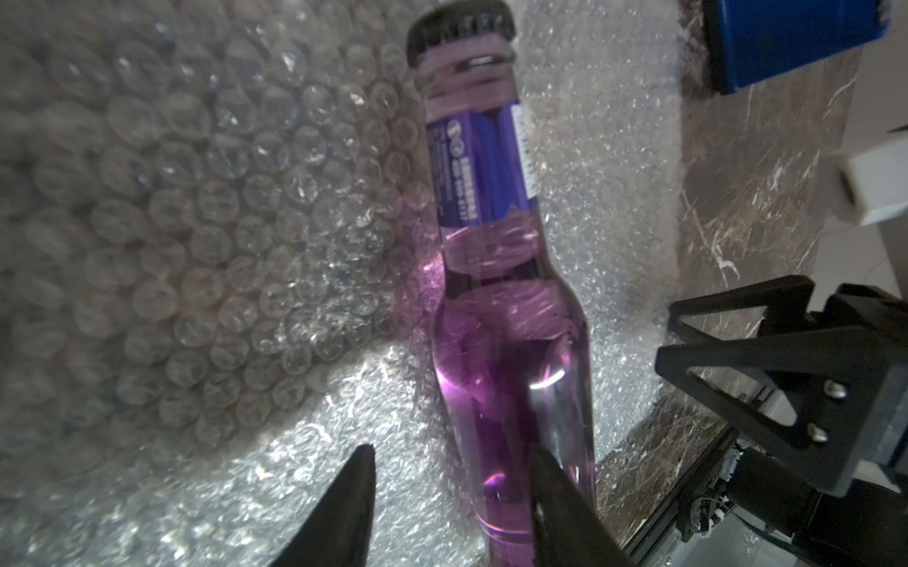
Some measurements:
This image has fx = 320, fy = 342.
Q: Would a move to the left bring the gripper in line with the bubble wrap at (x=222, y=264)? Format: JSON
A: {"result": true}
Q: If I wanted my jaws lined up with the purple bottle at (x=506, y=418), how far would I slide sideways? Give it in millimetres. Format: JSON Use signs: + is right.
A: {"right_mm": 16}
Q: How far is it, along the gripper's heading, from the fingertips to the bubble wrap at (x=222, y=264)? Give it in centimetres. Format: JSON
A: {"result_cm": 1.9}
